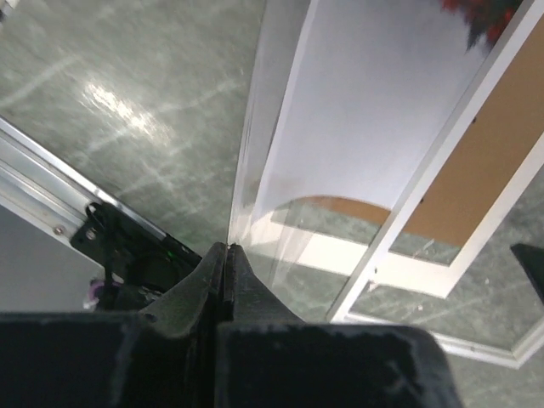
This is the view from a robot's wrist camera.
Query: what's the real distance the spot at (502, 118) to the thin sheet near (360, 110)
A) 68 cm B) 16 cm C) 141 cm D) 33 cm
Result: B
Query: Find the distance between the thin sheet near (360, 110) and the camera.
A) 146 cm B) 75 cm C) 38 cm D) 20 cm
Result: C
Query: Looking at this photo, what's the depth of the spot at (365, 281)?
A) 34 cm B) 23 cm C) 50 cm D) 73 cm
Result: C
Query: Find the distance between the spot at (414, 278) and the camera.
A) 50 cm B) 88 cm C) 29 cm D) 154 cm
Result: A
